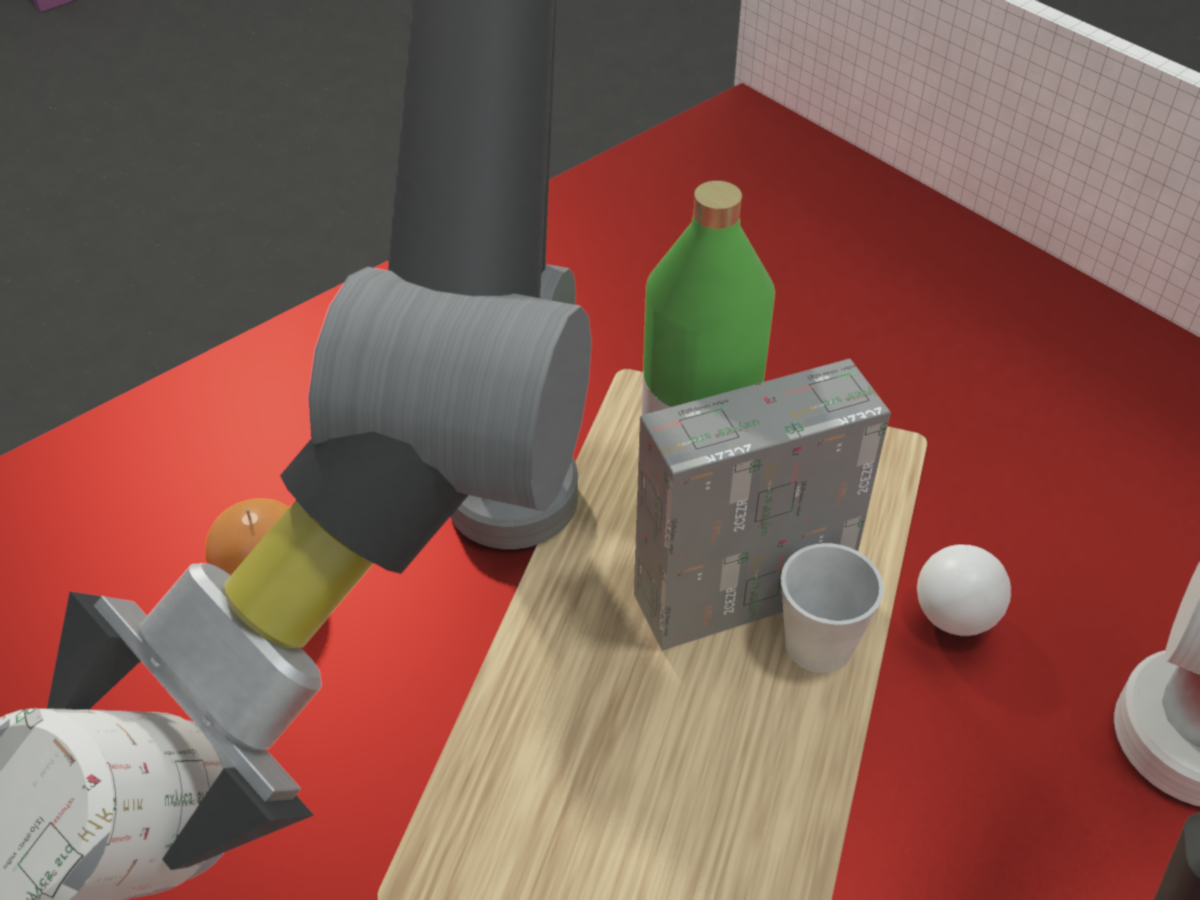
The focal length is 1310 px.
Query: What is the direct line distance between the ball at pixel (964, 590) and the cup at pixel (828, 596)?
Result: About 9.8 centimeters.
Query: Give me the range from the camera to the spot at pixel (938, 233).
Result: About 132.1 centimeters.
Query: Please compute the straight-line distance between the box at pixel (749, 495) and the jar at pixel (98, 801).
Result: About 50.0 centimeters.
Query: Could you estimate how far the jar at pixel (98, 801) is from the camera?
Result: About 47.1 centimeters.
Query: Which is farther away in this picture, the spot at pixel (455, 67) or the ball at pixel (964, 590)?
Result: The ball at pixel (964, 590).
